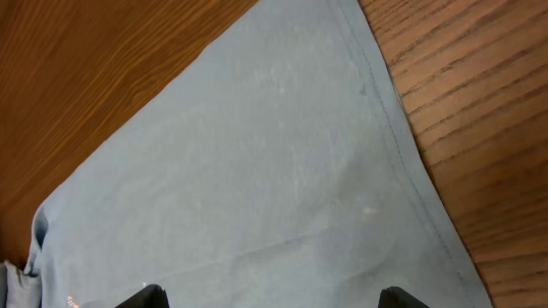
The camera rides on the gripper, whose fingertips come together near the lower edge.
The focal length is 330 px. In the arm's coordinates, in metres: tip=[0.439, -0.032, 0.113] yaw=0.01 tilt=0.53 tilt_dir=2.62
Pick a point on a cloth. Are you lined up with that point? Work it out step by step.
Cloth: at (253, 200)
Where the gripper would land: (362, 210)
Error right in the picture ≈ -0.077 m
Error up in the picture ≈ -0.002 m
Picture right, in the arm's axes = (cos(yaw), sin(yaw)) = (cos(0.01), sin(0.01)) = (1.000, 0.010)
Picture up, in the arm's axes = (-sin(yaw), cos(yaw)) = (-0.010, 1.000)
Move = error right · picture right + error up · picture up = -0.077 · (1.000, 0.010) + (-0.002) · (-0.010, 1.000) = (-0.077, -0.003) m
Goal = tip + move = (0.439, -0.032) + (-0.077, -0.003) = (0.362, -0.035) m
Length of the move = √((-0.077)² + (-0.003)²) = 0.077 m
Lined up (within 0.02 m)? 0.077 ≥ 0.02, so no
